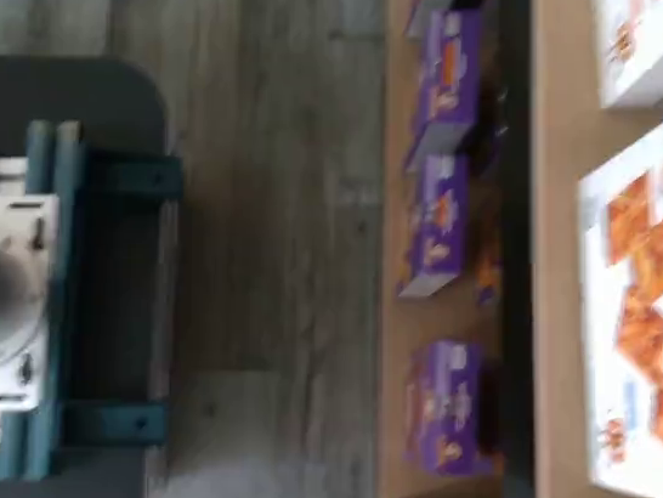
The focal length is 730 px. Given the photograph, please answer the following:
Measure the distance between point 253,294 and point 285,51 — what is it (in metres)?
0.39

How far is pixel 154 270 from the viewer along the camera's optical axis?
2.444 feet

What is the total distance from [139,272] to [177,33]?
546 millimetres

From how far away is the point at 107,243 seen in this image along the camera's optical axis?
2.453ft

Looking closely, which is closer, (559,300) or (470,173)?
(559,300)

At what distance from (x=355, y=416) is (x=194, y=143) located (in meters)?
0.47

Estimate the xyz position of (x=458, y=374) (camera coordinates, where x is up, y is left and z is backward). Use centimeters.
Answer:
(-13.4, -13.5, -77.9)

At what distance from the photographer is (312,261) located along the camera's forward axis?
1084mm

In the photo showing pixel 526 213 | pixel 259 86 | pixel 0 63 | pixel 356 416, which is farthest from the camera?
pixel 259 86

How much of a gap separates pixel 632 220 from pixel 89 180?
552mm

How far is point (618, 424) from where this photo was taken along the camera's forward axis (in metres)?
0.30

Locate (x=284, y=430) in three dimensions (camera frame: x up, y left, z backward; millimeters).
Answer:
(-256, 66, -1029)

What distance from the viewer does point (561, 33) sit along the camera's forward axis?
0.38m

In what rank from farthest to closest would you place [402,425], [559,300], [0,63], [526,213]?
[402,425] → [0,63] → [526,213] → [559,300]

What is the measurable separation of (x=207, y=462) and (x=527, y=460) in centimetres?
73.6

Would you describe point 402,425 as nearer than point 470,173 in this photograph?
Yes

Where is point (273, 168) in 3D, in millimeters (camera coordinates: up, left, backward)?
(123, 88, -1112)

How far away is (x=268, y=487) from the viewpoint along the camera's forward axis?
1.01m

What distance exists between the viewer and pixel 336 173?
1.11 meters

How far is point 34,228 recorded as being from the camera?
0.66 m

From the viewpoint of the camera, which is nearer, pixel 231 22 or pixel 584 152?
pixel 584 152

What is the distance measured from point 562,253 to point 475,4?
0.75m

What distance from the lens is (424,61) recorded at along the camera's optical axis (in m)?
0.88
